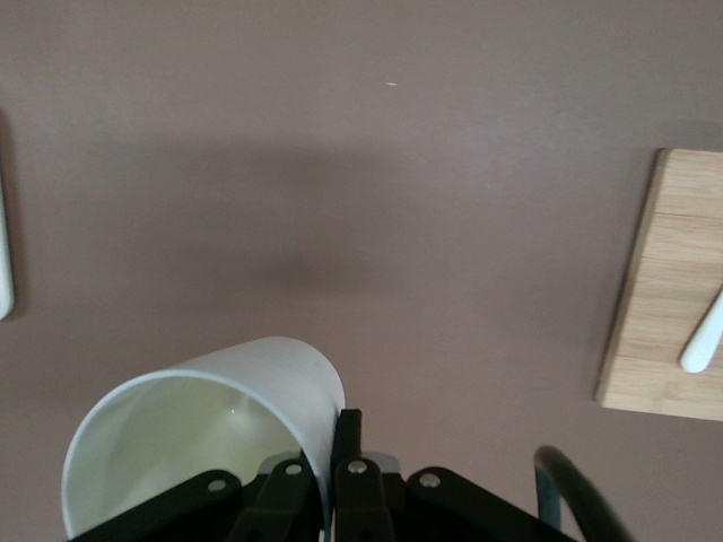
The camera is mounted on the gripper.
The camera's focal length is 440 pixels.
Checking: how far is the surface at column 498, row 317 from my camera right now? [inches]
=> about 16.0in
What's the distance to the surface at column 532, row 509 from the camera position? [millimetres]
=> about 459mm
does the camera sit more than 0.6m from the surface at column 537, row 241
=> no
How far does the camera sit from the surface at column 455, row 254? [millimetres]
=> about 395mm
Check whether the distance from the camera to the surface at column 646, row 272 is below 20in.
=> yes
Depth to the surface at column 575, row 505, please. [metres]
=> about 0.142m
